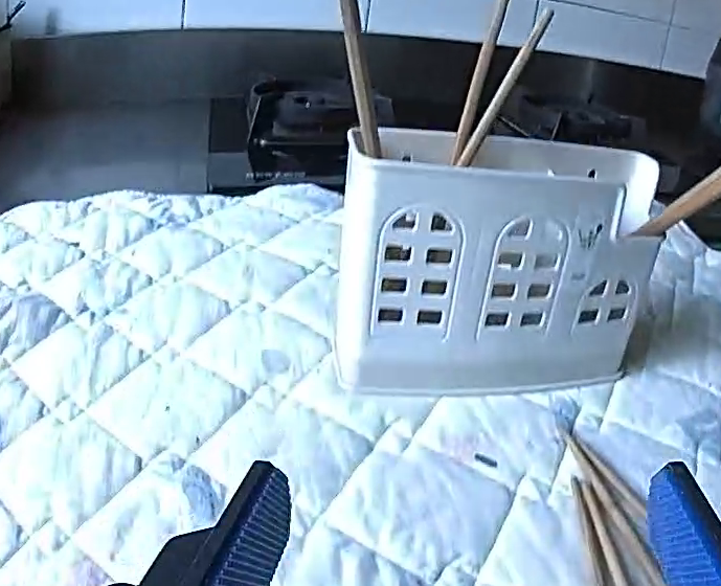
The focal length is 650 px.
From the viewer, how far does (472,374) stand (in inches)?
15.16

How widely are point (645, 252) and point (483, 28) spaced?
911 mm

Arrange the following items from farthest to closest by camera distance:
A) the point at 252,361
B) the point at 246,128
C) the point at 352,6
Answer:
the point at 246,128 > the point at 252,361 > the point at 352,6

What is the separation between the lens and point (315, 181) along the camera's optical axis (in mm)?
742

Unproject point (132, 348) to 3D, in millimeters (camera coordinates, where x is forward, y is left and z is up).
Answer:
(406, 151, -35)

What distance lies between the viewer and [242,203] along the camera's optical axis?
620 millimetres

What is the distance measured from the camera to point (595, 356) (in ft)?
1.31

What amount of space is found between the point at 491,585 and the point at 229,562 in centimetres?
21.5

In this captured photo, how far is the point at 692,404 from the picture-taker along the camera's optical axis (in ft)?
1.27

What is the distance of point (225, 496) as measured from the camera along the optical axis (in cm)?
30.6

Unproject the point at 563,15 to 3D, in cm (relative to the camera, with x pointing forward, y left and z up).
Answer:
(115.0, -38.4, 55.5)

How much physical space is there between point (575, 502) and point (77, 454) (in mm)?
265

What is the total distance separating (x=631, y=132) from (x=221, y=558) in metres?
1.04

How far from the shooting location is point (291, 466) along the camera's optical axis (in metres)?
0.33

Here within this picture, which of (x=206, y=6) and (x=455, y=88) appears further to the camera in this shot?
(x=455, y=88)

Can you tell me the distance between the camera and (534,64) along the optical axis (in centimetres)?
116.6

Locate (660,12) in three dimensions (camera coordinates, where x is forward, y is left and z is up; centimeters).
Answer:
(117.3, -61.5, 60.8)

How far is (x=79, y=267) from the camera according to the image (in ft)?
1.60

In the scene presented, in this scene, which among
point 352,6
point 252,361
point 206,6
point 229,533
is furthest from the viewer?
point 206,6

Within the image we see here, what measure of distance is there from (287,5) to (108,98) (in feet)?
1.14

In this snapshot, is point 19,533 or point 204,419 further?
point 204,419

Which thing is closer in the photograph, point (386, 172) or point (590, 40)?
point (386, 172)

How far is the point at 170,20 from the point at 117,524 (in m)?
0.96
